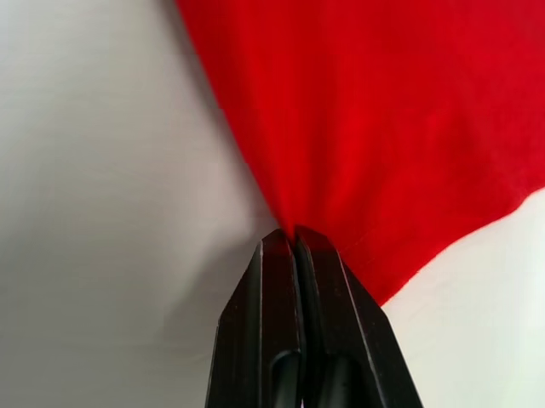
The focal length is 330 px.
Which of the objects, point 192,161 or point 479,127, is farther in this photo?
point 479,127

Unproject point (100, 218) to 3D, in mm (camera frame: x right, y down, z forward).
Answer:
(-42, 4, 81)

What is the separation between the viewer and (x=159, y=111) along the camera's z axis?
0.087 meters

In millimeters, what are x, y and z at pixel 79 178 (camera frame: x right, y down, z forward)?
(-47, -6, 81)

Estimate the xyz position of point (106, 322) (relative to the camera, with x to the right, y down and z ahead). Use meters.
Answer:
(-0.040, 0.029, 0.079)

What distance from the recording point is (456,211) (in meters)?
0.115

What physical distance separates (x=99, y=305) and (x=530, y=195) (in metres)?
0.155

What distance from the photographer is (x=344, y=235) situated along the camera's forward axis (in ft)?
0.325

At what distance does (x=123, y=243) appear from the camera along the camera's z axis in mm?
82

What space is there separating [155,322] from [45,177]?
4.4cm

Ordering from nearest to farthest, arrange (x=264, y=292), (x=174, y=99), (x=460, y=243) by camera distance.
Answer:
1. (x=264, y=292)
2. (x=174, y=99)
3. (x=460, y=243)

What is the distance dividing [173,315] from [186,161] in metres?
0.040

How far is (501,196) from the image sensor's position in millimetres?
121

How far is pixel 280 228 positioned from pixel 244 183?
1.6cm

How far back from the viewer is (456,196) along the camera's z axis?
11.6cm

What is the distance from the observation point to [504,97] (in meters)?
0.132

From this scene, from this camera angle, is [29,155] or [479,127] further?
[479,127]

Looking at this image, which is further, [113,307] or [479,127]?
[479,127]

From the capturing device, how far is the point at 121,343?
80 millimetres

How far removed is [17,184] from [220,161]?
0.048 m

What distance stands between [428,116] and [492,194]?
1.49 inches

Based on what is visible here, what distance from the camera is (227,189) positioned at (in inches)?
3.56

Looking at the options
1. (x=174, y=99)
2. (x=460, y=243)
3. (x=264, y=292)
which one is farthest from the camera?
(x=460, y=243)
